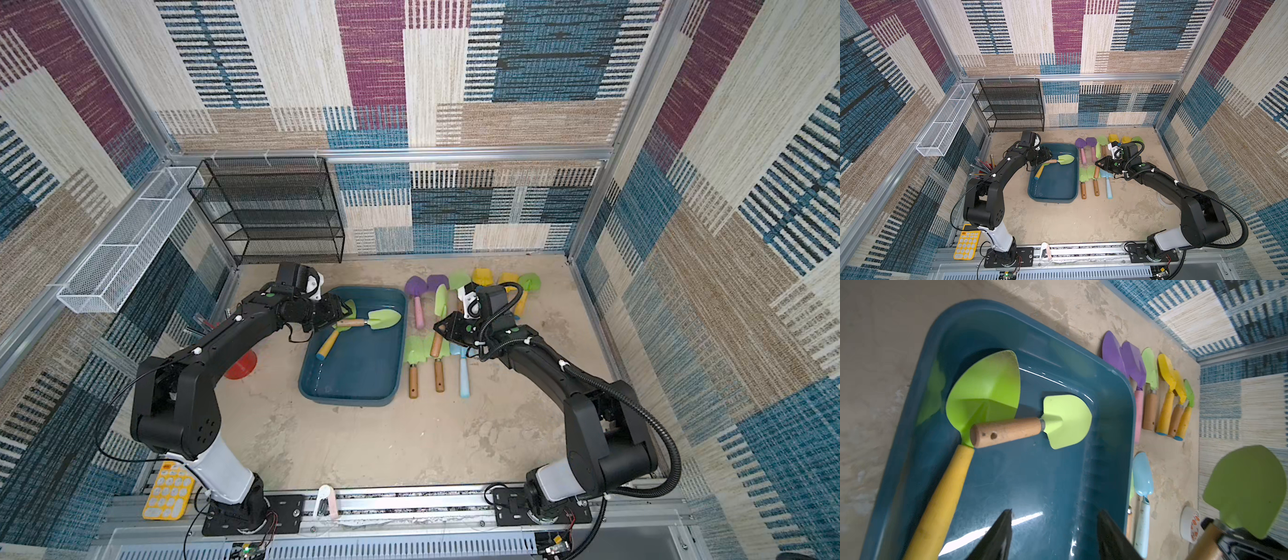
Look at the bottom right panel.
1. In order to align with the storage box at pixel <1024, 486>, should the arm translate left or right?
It's left for the storage box at pixel <1024, 486>.
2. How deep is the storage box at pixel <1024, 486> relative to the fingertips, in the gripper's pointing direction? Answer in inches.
I'd say 3.3 inches.
